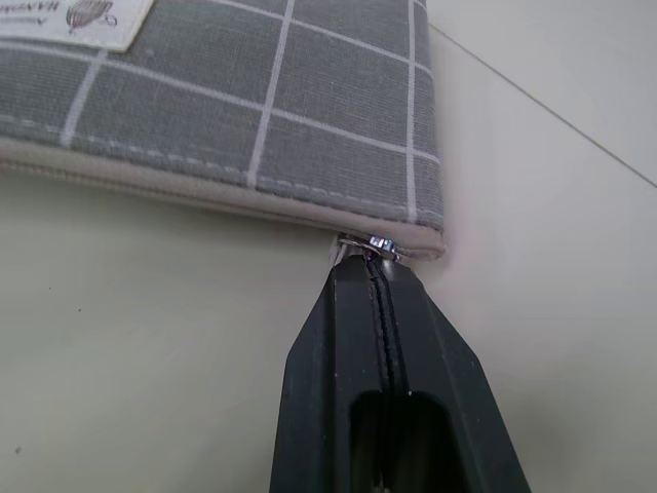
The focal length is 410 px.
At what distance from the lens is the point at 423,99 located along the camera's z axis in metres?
0.117

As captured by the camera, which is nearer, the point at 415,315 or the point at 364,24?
the point at 415,315

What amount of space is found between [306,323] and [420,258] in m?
0.050

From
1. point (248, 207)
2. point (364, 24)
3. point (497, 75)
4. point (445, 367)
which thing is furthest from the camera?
point (497, 75)

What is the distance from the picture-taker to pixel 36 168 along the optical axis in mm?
78

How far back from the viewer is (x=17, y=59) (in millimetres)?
83

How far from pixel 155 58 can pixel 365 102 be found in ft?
0.170

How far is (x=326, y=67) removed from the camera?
0.352 ft

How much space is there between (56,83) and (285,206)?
53mm

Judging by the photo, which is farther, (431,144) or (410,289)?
(431,144)

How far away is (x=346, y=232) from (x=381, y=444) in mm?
46

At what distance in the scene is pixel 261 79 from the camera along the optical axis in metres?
0.098

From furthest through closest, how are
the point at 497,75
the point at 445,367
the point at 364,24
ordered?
the point at 497,75 > the point at 364,24 > the point at 445,367

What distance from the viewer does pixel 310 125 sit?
0.097 m

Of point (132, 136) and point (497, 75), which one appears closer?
point (132, 136)

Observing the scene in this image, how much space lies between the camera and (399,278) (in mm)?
76

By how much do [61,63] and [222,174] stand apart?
42mm

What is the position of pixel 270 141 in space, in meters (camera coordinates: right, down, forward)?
(-0.012, -0.024, 0.091)

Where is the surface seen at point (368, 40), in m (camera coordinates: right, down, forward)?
(0.013, -0.060, 0.118)

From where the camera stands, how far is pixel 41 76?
82 millimetres

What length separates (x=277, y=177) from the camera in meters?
0.088

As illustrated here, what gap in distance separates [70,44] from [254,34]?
1.67 inches

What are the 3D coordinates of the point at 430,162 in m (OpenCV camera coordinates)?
(0.027, -0.021, 0.104)
